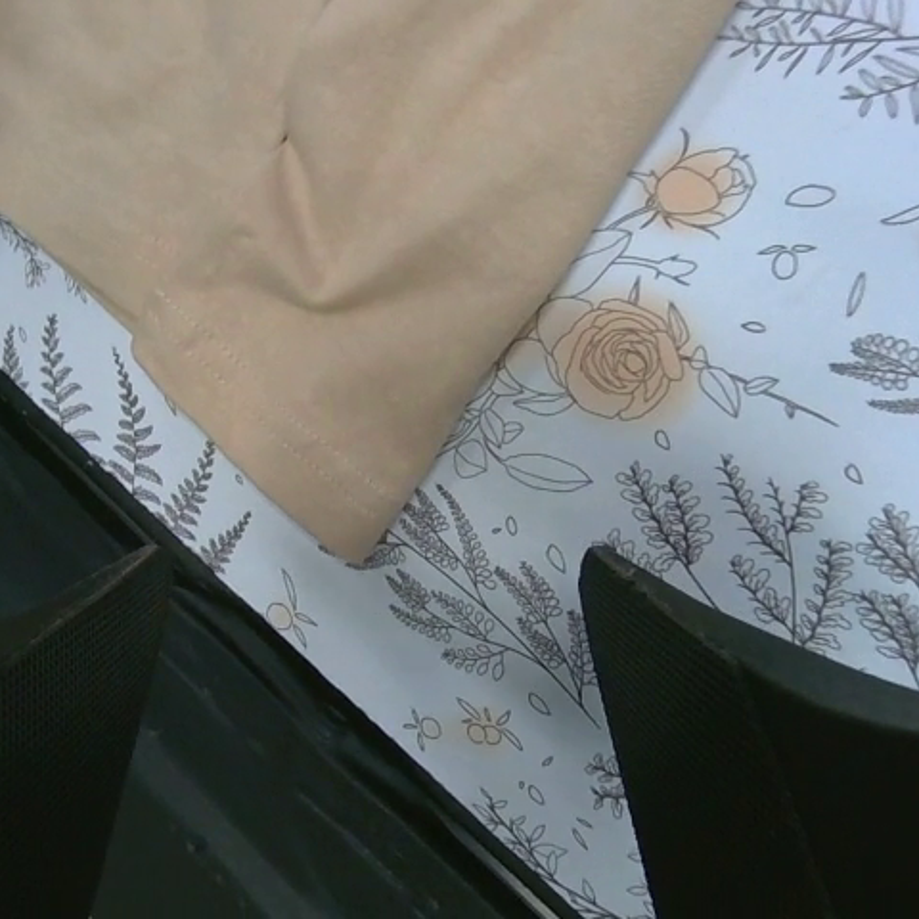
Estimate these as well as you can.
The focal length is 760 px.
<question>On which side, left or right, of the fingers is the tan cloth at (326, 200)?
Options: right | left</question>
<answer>left</answer>
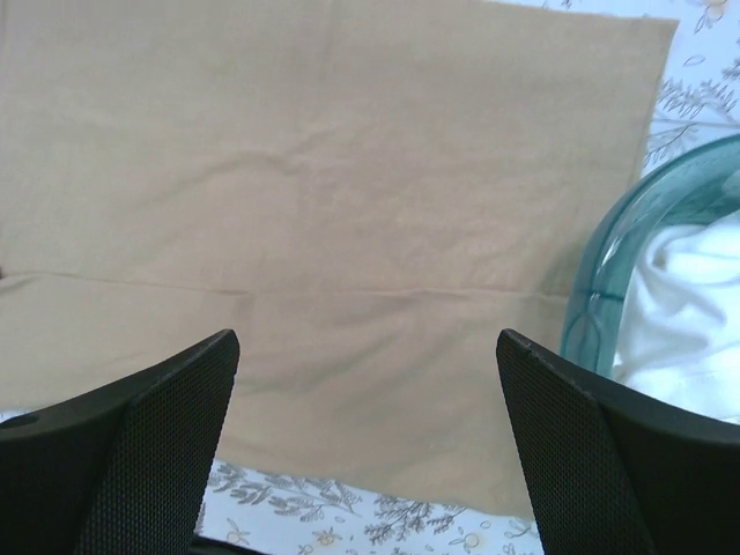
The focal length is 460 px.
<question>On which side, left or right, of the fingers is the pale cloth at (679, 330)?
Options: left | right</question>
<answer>right</answer>
